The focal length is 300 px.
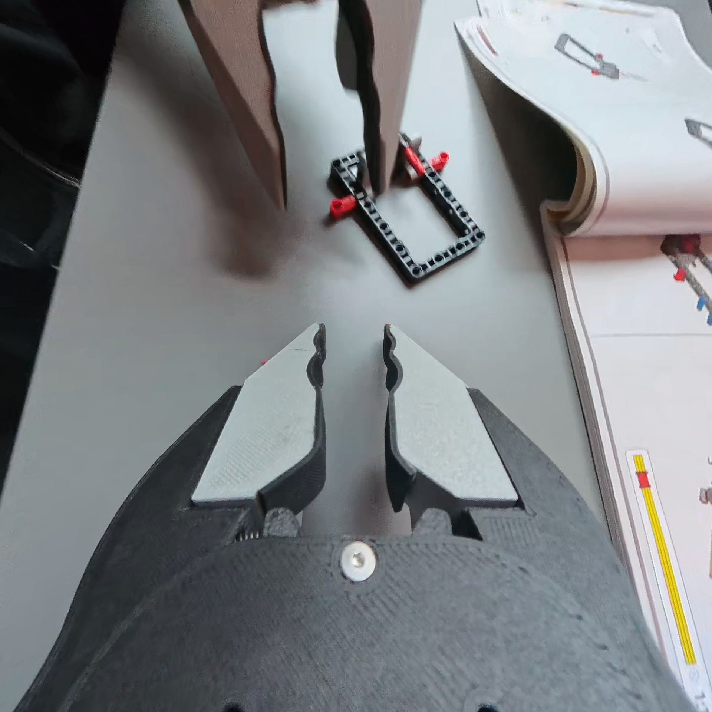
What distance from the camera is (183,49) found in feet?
0.63

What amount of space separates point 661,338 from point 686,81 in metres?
0.23

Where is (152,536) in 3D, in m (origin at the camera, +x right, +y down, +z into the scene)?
(-0.038, 0.034, 0.056)

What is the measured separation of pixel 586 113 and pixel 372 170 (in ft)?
0.47

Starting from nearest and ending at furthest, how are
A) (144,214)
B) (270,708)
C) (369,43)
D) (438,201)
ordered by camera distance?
1. (270,708)
2. (369,43)
3. (144,214)
4. (438,201)

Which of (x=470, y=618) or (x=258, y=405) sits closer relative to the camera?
(x=470, y=618)

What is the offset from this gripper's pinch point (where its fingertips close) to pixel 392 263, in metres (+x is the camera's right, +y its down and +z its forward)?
(0.022, -0.039, 0.019)

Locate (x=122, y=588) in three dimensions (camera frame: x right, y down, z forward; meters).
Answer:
(-0.039, 0.039, 0.050)

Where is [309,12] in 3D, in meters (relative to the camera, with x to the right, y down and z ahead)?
(-0.033, -0.248, 0.215)

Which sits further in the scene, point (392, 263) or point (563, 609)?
point (392, 263)

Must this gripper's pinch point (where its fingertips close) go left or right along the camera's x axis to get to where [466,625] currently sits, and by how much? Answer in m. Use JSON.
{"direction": "right", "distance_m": 0.016}

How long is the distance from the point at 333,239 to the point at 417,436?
131 mm

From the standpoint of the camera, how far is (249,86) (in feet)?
0.34

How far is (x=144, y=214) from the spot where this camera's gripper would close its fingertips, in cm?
12.8

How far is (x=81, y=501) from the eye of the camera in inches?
4.85

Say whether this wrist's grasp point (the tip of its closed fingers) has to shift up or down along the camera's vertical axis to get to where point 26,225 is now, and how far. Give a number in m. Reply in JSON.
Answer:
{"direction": "up", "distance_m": 0.059}

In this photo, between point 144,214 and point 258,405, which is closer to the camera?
point 258,405

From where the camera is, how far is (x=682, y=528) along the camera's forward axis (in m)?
0.15

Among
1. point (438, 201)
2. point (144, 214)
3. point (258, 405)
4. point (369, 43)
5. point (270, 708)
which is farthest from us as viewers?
point (438, 201)

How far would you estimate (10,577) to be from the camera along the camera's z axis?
114 millimetres

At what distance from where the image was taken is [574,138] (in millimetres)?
162

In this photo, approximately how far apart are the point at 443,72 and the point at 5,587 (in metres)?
0.37

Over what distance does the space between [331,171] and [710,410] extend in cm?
25.6

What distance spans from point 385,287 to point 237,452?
121 mm

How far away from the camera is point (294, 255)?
0.542 feet

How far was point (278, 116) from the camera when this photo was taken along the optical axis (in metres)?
0.19

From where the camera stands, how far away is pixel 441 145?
199mm
